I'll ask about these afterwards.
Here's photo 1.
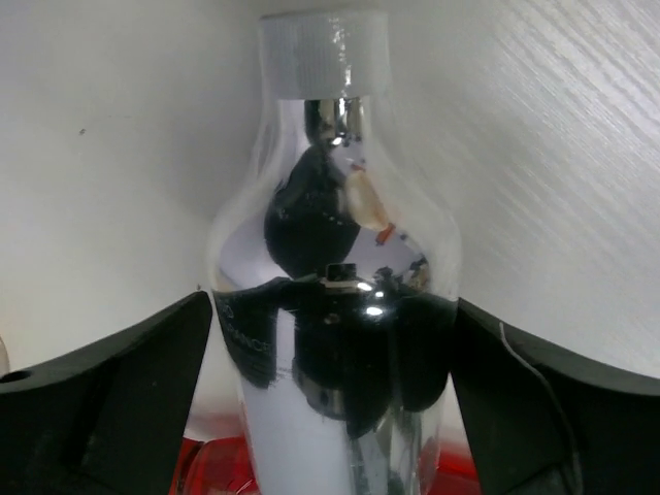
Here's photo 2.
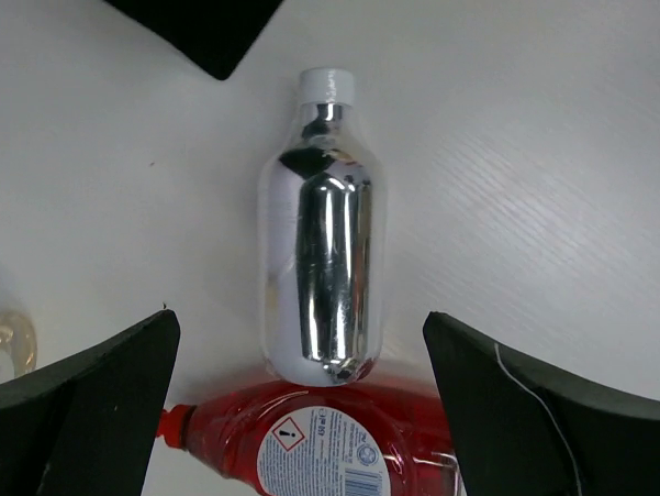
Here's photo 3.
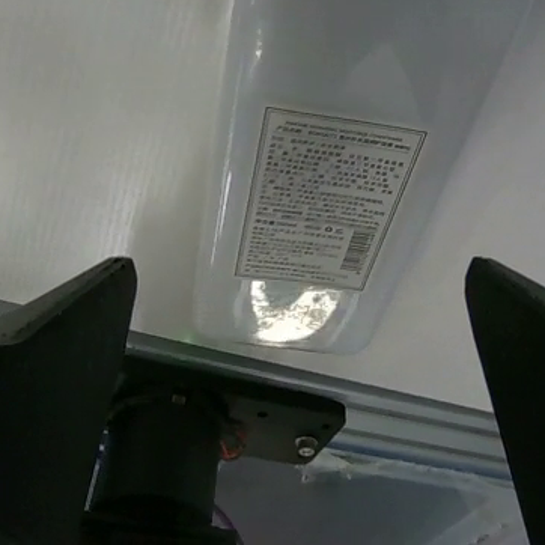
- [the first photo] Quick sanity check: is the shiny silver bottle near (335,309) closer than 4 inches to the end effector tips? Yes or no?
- Yes.
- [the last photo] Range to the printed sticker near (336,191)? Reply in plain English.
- Roughly 7.3 inches from the viewpoint.
